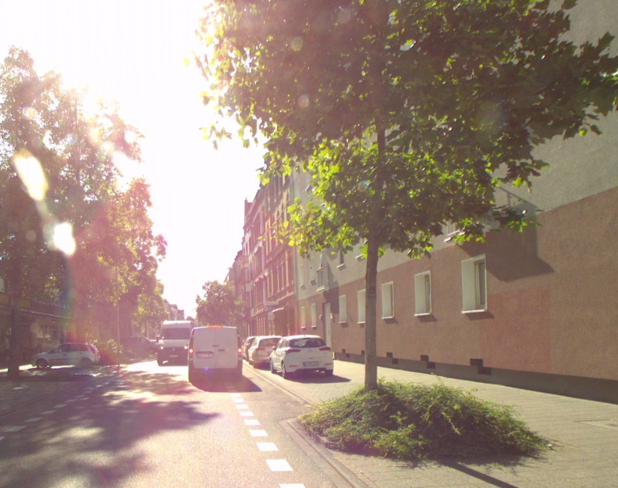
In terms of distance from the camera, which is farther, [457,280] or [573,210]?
[457,280]

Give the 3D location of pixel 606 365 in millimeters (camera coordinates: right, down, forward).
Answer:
(5074, 2212, 9737)

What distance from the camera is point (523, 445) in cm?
623

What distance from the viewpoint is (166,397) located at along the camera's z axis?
11400 millimetres

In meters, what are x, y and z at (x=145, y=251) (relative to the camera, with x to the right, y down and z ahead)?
(-19.44, 0.55, 55.72)

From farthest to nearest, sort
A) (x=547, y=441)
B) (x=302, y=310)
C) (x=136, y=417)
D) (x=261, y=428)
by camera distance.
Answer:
1. (x=302, y=310)
2. (x=136, y=417)
3. (x=261, y=428)
4. (x=547, y=441)

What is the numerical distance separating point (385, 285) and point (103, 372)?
1318 centimetres

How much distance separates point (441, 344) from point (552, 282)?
4651mm

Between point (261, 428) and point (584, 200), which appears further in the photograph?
point (584, 200)

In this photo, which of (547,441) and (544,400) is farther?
(544,400)

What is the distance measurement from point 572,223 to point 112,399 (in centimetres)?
1066

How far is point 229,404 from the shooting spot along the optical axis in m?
10.6

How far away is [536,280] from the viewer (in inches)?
460

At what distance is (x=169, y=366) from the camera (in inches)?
945

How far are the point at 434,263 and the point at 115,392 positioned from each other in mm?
10297

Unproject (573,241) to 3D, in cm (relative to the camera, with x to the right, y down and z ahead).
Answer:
(481, 8, 1081)

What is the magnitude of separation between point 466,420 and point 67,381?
15.3m

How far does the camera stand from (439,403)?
6.75 metres

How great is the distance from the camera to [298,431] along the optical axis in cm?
761

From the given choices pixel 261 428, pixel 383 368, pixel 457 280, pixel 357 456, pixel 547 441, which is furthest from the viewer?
pixel 383 368

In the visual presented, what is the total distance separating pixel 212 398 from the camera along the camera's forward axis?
11.4 metres

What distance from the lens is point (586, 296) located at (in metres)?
10.4

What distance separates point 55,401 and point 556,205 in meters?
12.2
